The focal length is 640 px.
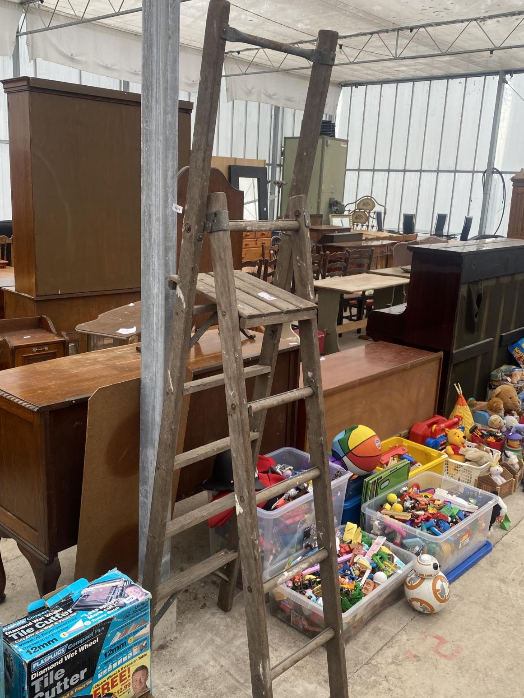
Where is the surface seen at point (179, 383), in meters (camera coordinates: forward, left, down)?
(2.12, 0.27, 0.11)

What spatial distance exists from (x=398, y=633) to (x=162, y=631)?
3.24ft

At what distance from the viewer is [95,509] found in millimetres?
2397

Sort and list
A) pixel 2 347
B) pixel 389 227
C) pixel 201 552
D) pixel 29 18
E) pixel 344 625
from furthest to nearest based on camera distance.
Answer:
pixel 389 227 > pixel 29 18 > pixel 2 347 > pixel 201 552 > pixel 344 625

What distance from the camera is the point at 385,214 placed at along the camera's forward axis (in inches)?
718

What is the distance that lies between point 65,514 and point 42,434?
35cm

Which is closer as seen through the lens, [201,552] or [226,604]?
[226,604]

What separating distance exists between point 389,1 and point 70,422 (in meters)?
9.70

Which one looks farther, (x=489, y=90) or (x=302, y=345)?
(x=489, y=90)

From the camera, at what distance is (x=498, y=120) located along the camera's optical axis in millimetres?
15711

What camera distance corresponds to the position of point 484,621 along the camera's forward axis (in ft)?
9.27

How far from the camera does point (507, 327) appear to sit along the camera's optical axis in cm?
538

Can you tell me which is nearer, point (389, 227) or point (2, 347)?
point (2, 347)

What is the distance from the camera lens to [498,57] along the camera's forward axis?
1382 centimetres

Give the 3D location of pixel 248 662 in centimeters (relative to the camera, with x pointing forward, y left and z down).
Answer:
(250, 5, 121)

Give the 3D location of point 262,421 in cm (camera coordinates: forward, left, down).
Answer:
(251, 0, 28)

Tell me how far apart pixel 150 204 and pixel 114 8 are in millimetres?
10242

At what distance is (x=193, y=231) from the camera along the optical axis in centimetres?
196

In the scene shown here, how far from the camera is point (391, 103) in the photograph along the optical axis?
58.9ft

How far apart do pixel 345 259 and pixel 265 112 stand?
420 inches

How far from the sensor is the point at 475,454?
406cm

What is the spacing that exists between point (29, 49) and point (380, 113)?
10.5 meters

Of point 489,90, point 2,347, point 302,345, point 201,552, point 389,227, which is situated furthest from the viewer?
point 389,227
